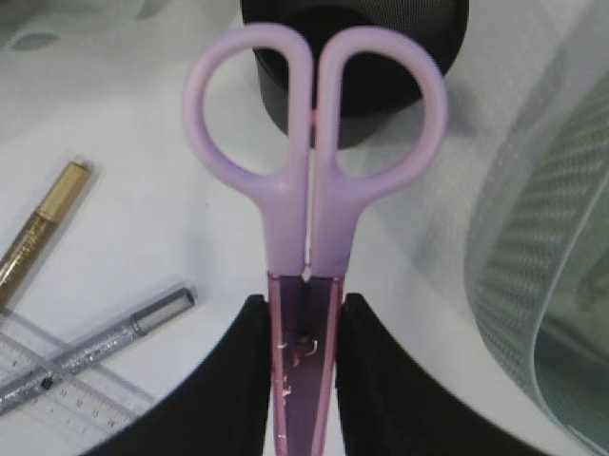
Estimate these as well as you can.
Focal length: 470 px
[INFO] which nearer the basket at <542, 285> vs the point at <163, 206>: the basket at <542, 285>
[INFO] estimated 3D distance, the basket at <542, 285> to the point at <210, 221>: 0.171 m
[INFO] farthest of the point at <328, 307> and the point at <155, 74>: the point at <155, 74>
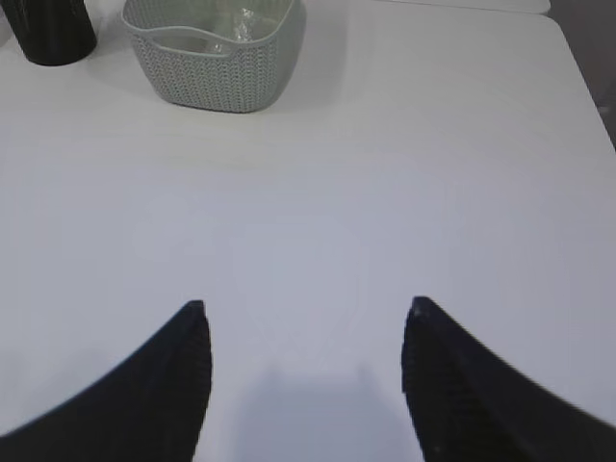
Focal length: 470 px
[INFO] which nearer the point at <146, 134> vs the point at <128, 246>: the point at <128, 246>
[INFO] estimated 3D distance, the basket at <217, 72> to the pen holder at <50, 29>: 0.201 m
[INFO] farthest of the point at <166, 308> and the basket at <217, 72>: the basket at <217, 72>
